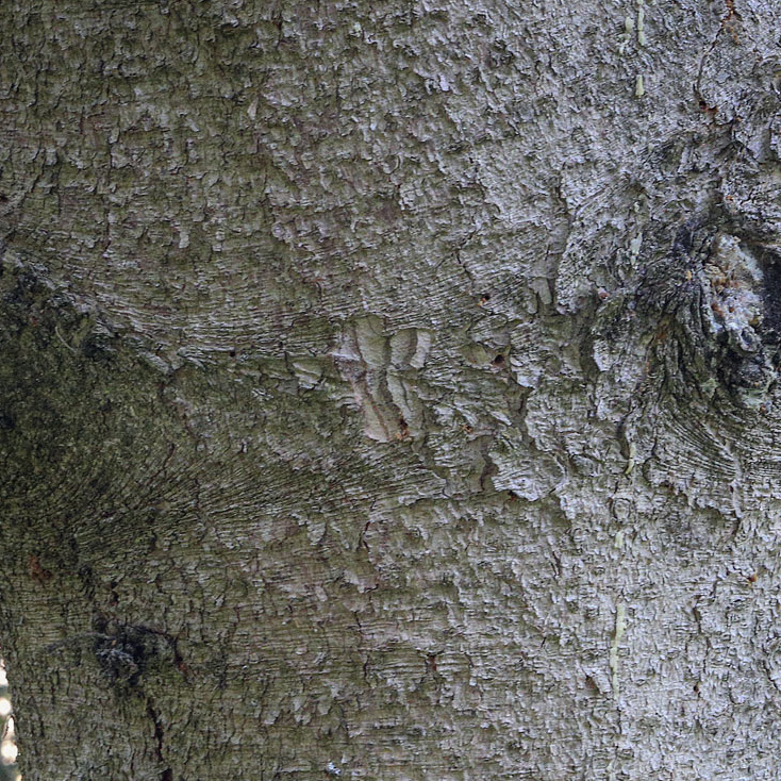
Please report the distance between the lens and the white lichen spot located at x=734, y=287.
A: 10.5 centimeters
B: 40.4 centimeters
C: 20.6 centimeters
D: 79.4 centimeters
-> D
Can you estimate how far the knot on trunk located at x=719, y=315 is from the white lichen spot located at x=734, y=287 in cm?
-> 1.7 centimeters.
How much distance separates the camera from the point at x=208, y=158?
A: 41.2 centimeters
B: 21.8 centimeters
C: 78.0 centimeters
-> C
